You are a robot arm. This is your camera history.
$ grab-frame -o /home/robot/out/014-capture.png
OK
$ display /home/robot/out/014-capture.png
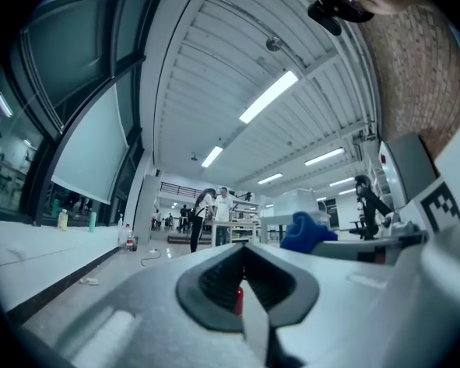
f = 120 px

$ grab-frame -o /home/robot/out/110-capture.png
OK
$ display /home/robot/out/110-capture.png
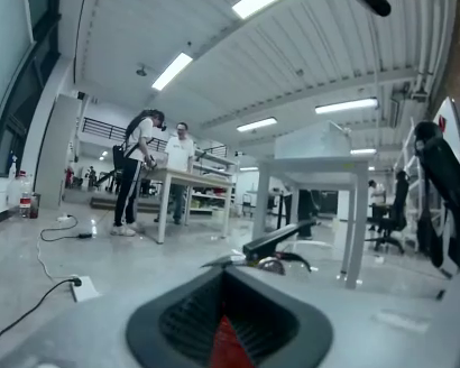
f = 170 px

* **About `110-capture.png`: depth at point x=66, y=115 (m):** 1.84
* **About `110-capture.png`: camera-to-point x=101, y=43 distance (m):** 1.86
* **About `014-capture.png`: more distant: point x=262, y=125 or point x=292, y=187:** point x=292, y=187
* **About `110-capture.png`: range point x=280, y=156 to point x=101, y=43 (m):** 3.36
